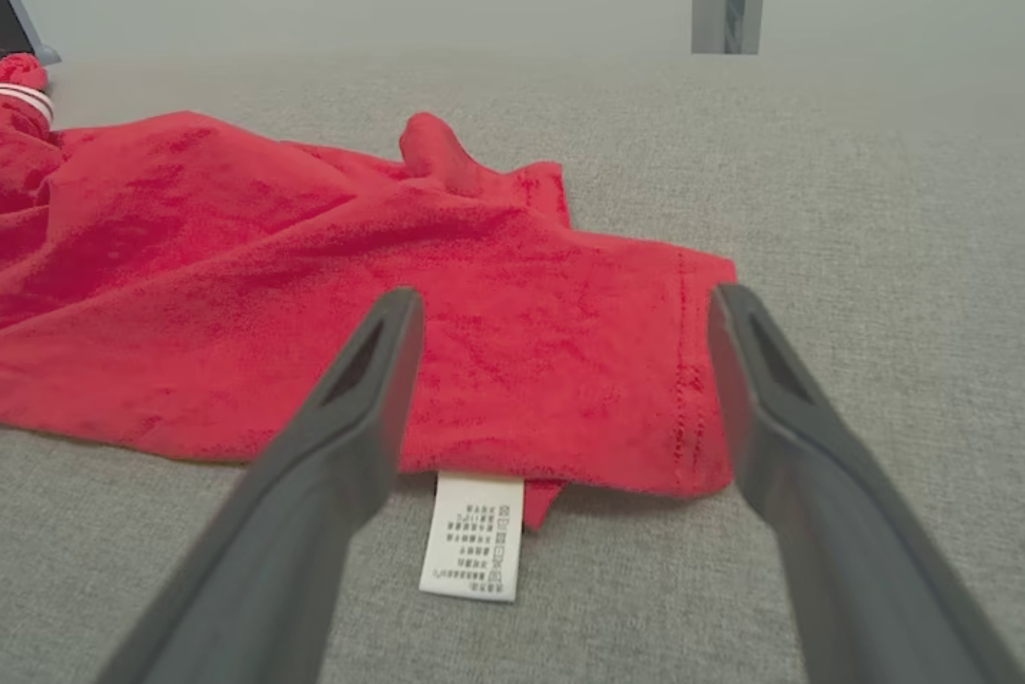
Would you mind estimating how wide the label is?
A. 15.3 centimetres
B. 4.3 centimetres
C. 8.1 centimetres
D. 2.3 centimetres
D.
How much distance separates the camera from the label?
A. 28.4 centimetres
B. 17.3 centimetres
B.
